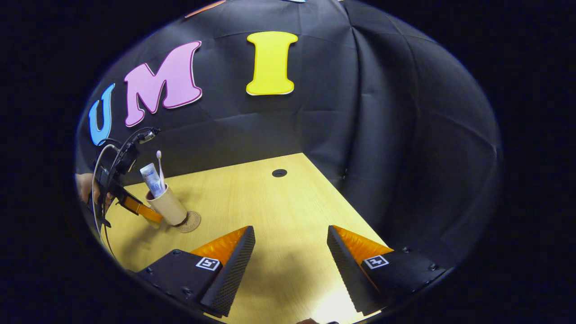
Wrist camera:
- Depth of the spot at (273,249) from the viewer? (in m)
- 0.233 metres
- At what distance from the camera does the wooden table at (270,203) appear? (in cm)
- 36.6 centimetres
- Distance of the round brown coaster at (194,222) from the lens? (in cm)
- 29.4 centimetres
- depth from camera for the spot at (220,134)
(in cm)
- 49.1 centimetres
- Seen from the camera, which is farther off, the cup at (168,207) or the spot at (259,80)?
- The spot at (259,80)
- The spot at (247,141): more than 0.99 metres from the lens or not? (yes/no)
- No
